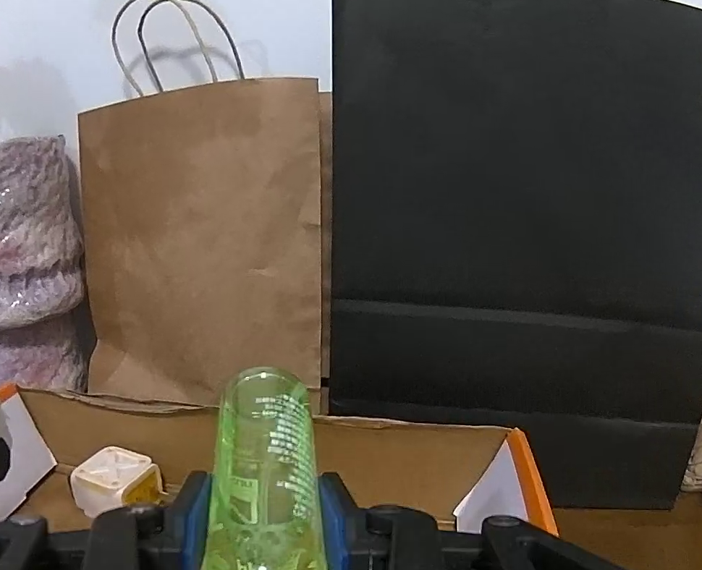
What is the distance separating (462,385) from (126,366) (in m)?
0.26

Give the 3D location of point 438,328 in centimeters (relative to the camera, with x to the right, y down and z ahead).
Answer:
(5.1, 2.5, 31.0)

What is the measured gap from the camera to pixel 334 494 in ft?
0.37

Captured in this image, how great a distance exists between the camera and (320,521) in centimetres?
11.1

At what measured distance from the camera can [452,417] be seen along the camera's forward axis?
12.62 inches

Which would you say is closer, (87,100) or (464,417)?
(464,417)

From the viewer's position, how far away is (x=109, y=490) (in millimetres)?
267

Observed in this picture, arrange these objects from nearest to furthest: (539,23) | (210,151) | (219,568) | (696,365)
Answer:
(219,568), (539,23), (696,365), (210,151)

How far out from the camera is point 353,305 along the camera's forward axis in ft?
1.03

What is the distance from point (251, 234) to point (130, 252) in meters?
0.10

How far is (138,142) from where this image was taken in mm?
373

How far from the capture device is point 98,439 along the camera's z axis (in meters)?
0.32

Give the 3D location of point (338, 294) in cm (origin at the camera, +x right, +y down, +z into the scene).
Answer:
(-0.7, 0.5, 31.5)

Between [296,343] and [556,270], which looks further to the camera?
[296,343]

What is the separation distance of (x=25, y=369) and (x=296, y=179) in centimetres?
26.6

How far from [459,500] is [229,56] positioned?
363 mm

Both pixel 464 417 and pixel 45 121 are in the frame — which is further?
pixel 45 121

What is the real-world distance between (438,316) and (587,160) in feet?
0.41

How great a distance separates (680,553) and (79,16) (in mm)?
621

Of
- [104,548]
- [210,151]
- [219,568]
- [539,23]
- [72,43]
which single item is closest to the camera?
[104,548]

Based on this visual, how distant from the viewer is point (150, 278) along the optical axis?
14.92 inches

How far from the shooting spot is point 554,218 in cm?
28.8

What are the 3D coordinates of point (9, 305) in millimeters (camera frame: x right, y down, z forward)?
(-255, 9, 347)
